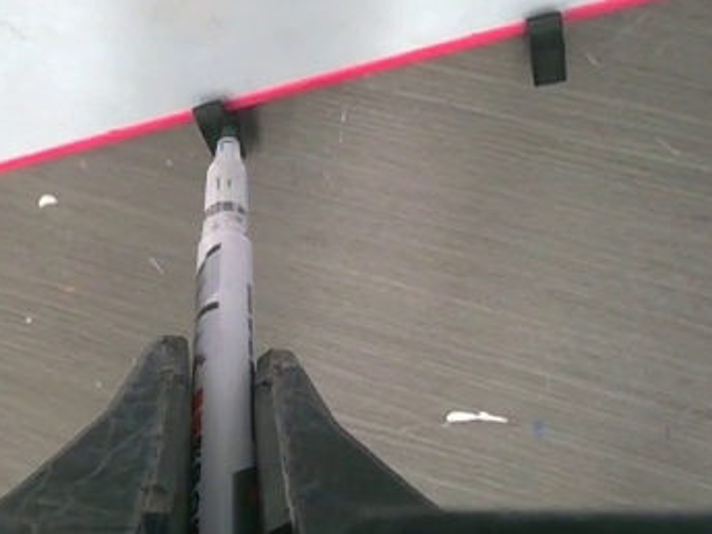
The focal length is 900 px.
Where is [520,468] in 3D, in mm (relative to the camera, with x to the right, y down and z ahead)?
(75, 93, 428)

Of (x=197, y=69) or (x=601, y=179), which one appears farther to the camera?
(x=601, y=179)

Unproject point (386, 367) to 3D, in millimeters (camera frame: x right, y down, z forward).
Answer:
(13, 47, 429)

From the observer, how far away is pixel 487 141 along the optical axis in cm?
40.6

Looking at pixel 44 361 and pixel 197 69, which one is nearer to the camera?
pixel 197 69

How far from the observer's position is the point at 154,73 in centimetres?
37.0

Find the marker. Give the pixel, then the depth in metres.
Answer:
(220,261), 0.154 metres

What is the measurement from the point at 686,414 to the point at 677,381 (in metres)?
0.015

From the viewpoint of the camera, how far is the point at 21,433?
1.509ft

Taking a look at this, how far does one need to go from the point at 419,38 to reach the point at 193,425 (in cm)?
27.4

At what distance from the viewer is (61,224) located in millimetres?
438

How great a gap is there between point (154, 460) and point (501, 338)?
13.30 inches

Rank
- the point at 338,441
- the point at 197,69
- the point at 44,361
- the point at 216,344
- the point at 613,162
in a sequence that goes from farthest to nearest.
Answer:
the point at 44,361, the point at 613,162, the point at 197,69, the point at 216,344, the point at 338,441

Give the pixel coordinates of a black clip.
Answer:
(212, 123)

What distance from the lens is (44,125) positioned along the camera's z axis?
0.389 metres

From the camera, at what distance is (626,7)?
38.9 centimetres

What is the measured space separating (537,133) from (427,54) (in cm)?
6.4

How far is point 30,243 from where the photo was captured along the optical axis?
0.442 m

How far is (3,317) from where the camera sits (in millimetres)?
450
